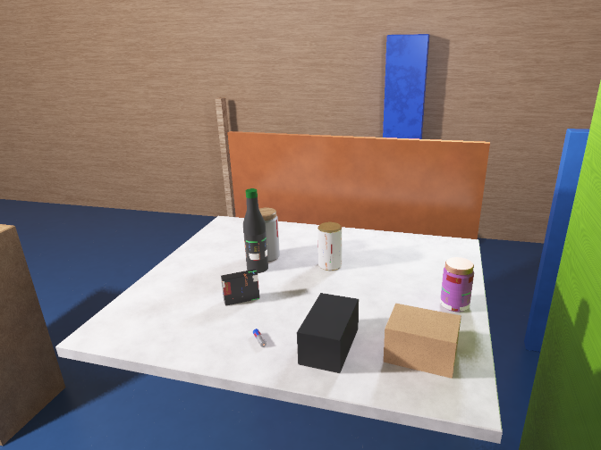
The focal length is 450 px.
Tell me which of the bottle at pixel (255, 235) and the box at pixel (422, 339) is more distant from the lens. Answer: bottle
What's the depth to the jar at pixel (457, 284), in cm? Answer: 100.2
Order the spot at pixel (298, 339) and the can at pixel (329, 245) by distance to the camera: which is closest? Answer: spot at pixel (298, 339)
